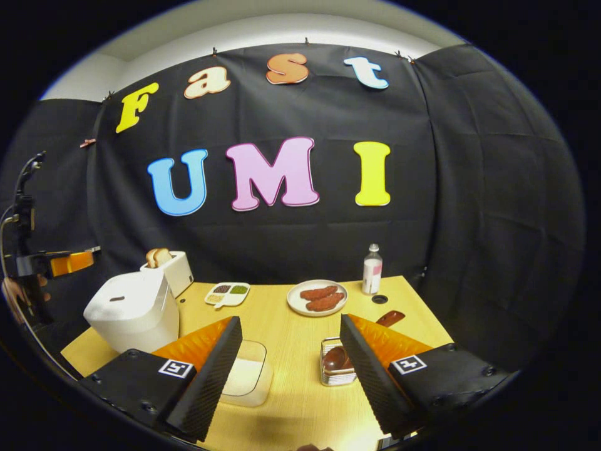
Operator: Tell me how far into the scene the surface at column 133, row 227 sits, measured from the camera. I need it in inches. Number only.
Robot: 27.4
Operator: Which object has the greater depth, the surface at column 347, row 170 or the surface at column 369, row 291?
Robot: surface at column 347, row 170
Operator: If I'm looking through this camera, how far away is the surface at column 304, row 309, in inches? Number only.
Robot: 22.2
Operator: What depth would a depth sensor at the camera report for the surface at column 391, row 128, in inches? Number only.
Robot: 28.9
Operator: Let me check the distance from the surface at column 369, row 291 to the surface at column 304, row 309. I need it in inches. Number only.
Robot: 8.7
